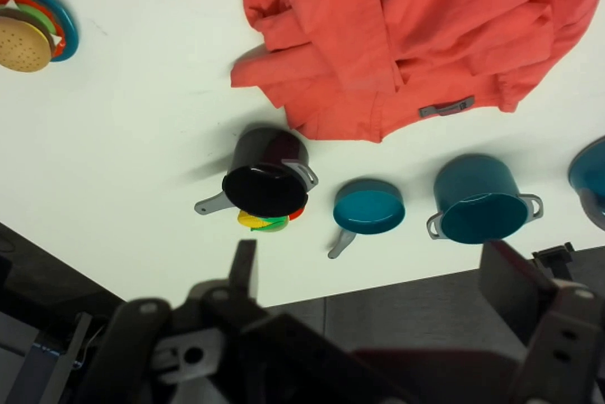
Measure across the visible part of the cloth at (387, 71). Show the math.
Actual size: about 37.9 cm
Opposite edges: (231, 71), (548, 71)
Apparent size = 548 - 231 = 317 px
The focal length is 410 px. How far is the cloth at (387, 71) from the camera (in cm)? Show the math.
Distance = focal length * actual size / apparent size = 410 * 37.9 / 317 = 49.0 cm
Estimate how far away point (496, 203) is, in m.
0.611
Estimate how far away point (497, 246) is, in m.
0.147
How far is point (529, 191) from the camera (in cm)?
66.1
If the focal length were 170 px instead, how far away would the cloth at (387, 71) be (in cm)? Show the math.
Distance = focal length * actual size / apparent size = 170 * 37.9 / 317 = 20.3 cm
